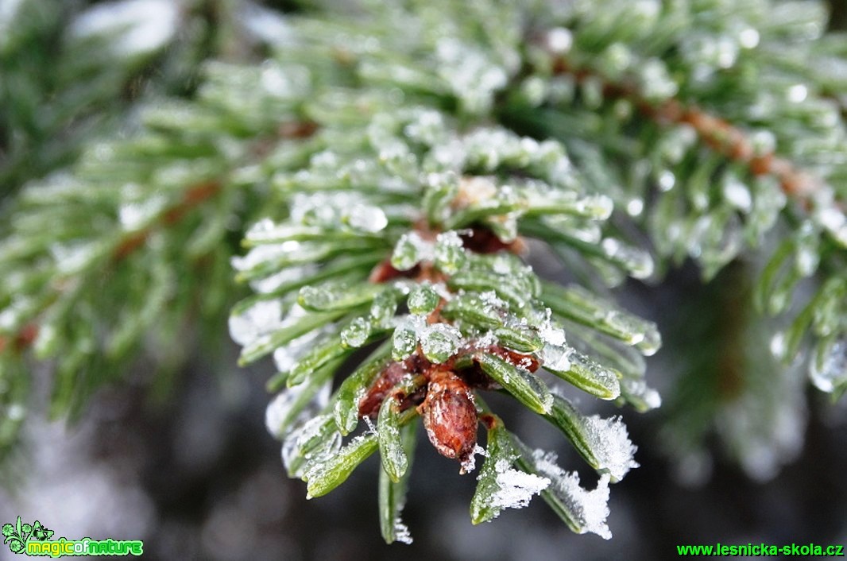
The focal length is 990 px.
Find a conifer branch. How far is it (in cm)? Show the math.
Pixel: (707, 131)
Edges: (554, 58), (842, 203)
Apparent size = sqrt((842 - 554)^2 + (203 - 58)^2) = 322 px
Actual size ≈ 3.3 cm
Distance from the camera = focal length * actual size / apparent size = 990 * 3.3 / 322 = 10.1 cm
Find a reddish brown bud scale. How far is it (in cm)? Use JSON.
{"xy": [450, 415], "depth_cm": 6.6}
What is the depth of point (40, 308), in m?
0.10
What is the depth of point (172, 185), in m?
0.10
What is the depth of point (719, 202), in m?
0.10
